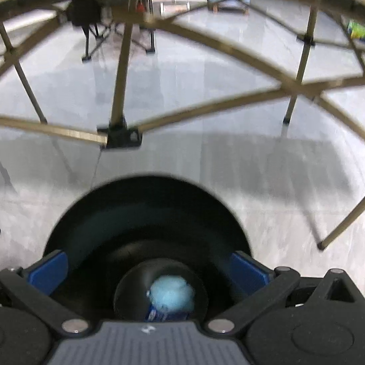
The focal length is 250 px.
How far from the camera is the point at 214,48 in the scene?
173 mm

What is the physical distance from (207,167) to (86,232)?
1.345 feet

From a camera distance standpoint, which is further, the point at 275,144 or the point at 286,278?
the point at 275,144

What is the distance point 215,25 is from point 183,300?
4.833 ft

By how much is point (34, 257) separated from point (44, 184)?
0.21 meters

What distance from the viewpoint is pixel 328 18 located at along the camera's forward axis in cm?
187.1

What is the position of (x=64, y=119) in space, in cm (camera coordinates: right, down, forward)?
(-39.8, -22.2, 76.6)

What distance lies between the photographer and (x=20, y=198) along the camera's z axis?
58.2cm

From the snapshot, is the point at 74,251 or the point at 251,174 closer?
the point at 74,251

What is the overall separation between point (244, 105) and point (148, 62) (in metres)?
0.89

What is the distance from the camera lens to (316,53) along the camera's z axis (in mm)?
1157

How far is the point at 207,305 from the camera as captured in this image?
1.442ft

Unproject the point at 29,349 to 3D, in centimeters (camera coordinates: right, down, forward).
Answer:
(-3.2, 3.7, 3.8)

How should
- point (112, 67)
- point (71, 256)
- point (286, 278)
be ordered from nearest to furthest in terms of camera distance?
1. point (286, 278)
2. point (71, 256)
3. point (112, 67)

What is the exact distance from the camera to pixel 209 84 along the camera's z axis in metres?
0.87

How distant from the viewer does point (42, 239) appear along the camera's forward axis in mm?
516

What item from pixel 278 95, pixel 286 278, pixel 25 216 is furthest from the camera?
pixel 25 216

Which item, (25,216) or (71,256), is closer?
(71,256)

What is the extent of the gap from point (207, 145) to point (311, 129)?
382mm

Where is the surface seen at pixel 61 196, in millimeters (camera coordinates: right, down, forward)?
(-312, 34, 588)

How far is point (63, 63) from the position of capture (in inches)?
40.76

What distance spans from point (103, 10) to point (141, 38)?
1.20 metres

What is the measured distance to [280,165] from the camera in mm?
656
